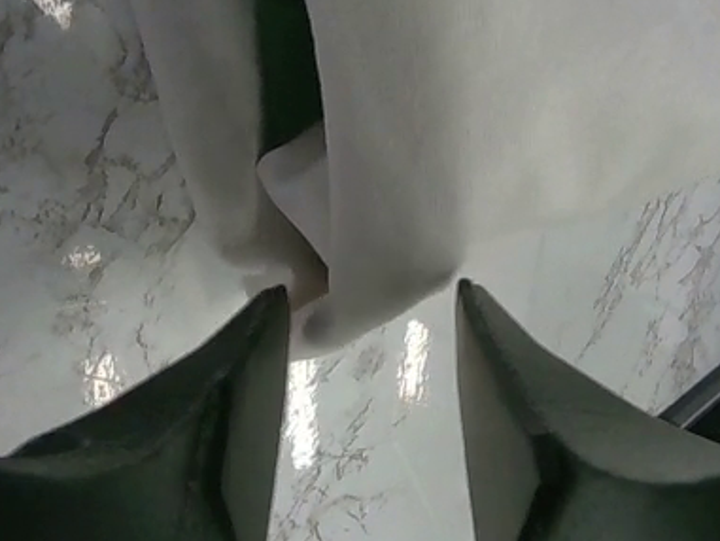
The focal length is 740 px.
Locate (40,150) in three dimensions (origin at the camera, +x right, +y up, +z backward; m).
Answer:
(-0.057, 0.022, -0.132)

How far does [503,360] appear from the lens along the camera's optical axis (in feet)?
0.35

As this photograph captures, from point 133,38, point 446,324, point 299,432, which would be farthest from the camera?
point 446,324

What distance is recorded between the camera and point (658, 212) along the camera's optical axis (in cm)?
31.6

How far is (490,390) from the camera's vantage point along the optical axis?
10.1cm

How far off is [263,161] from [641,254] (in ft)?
0.72

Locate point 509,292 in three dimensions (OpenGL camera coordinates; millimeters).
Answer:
(53, -7, -264)

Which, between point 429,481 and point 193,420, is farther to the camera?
point 429,481

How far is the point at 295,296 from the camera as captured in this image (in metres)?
0.19

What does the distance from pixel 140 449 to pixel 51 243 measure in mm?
81

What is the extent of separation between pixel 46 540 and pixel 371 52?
85mm

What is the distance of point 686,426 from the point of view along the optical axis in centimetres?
50.0

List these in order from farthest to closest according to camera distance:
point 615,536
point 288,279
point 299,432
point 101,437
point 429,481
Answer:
point 429,481, point 299,432, point 288,279, point 101,437, point 615,536

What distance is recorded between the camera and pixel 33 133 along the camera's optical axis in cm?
13.0

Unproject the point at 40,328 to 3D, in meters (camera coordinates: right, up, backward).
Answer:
(-0.064, -0.011, -0.150)

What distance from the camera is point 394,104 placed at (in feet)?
0.39

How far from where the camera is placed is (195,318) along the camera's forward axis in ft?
0.57

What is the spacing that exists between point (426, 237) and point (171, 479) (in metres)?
0.08

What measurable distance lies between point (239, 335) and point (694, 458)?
6.9 cm

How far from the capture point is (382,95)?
118mm

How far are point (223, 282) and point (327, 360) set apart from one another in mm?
51

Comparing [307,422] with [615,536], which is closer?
[615,536]
